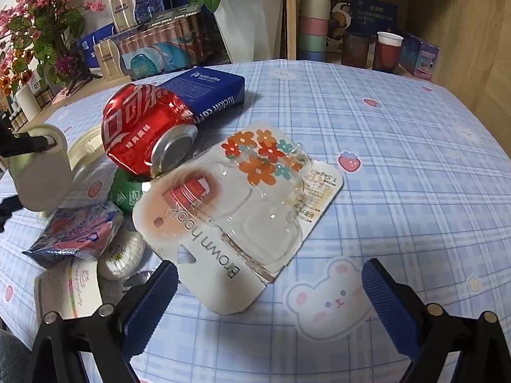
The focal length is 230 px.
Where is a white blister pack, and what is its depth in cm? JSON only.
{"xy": [241, 213], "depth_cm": 17.0}
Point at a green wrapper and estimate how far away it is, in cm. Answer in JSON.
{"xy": [125, 191], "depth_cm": 18.9}
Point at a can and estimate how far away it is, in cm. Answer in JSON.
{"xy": [140, 131], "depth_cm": 20.7}
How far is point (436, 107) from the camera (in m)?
0.327
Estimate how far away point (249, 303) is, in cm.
14.6
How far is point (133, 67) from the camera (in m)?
0.449
